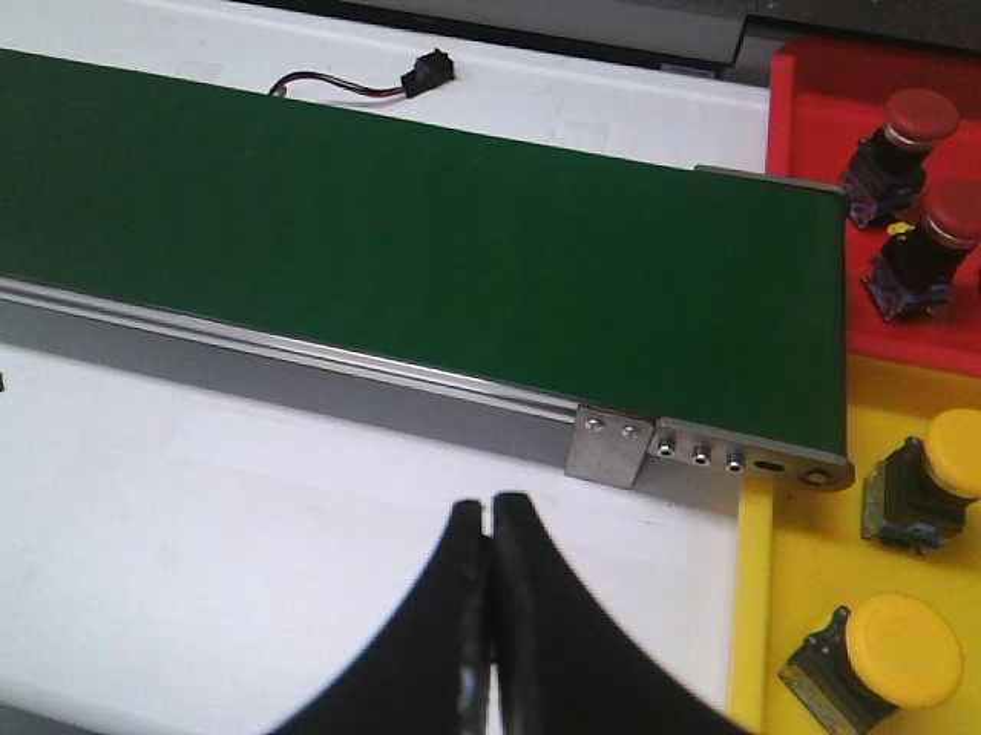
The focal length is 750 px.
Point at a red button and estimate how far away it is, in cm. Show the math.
Position in the image: (921, 115)
Opposite edges: (886, 114), (958, 114)
Span in the image = 958 − 886 = 72 px
Real span ≈ 3.7 cm
Distance from the camera = focal length × real span / span in the image = 750 × 3.7 / 72 = 38.5 cm
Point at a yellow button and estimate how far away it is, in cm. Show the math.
Position in the image: (905, 650)
Opposite edges: (868, 686), (938, 616)
Span in the image = √((938 − 868)² + (686 − 616)²) = 99 px
Real span ≈ 3.6 cm
Distance from the camera = focal length × real span / span in the image = 750 × 3.6 / 99 = 27.3 cm
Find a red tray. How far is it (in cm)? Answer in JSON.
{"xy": [833, 88], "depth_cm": 52.0}
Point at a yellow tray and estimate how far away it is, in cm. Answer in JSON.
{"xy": [808, 562], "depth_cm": 35.0}
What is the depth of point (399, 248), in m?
0.363
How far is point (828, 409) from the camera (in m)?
0.316
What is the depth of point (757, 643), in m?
0.308
